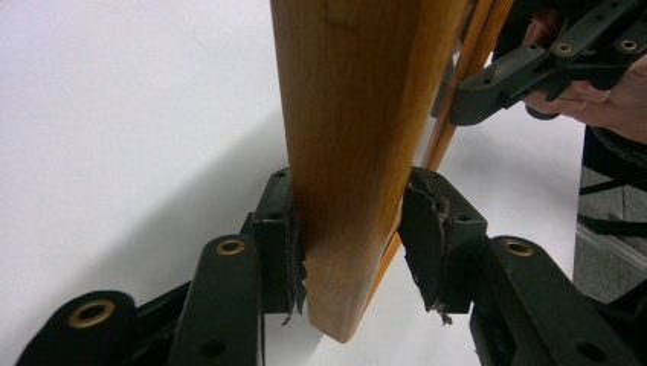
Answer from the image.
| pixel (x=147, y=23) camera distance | 29.6 cm |
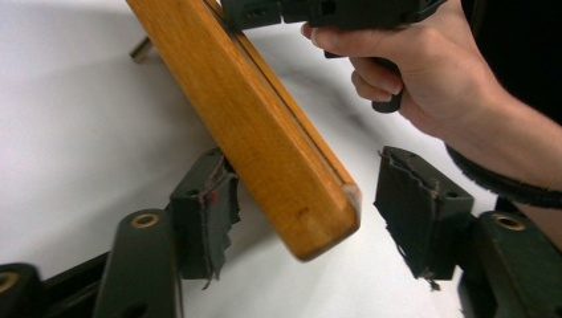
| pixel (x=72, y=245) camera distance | 11.3 cm |
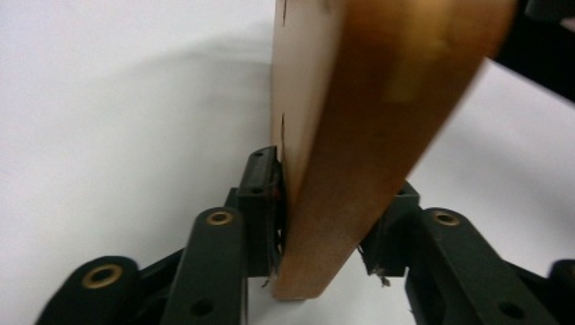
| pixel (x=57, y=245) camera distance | 11.6 cm |
